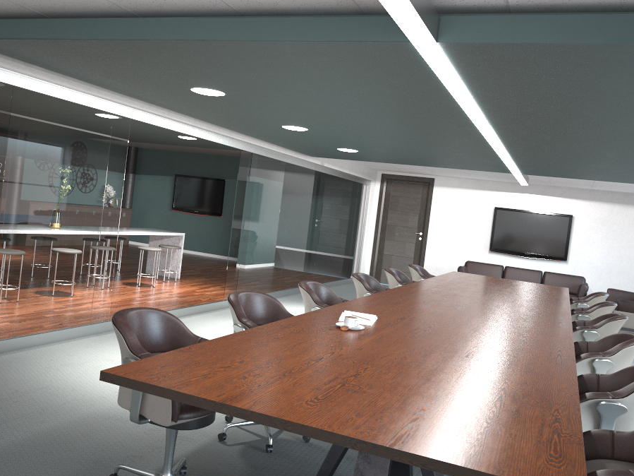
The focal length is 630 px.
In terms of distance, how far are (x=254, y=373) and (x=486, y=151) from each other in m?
4.54

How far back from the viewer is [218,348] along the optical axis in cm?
239

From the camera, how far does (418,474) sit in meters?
3.22

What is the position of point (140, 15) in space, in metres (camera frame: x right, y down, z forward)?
(-0.94, -1.18, 3.30)

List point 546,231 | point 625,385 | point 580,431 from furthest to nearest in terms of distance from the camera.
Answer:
1. point 546,231
2. point 625,385
3. point 580,431

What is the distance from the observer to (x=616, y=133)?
168 inches

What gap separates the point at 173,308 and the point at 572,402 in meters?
4.83

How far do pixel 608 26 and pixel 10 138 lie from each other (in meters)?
3.73

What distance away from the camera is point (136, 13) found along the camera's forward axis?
325 cm

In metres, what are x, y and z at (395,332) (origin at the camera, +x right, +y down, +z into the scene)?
(0.40, 0.48, 3.20)

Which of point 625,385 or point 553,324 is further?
point 553,324

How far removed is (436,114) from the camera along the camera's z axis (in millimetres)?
4323

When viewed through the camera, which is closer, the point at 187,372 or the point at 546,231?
the point at 187,372

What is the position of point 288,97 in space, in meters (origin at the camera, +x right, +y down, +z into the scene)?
(-0.20, -0.98, 4.33)

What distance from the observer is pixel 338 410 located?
1819 millimetres

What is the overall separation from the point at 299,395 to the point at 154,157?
42.6 ft

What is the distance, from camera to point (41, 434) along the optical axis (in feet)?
10.2

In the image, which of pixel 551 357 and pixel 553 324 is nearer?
pixel 551 357

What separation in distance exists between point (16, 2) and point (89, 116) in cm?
167

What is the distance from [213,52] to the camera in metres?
3.26

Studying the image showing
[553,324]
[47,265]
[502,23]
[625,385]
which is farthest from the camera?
[47,265]

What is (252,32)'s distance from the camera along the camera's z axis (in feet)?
9.65

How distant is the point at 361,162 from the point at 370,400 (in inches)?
359
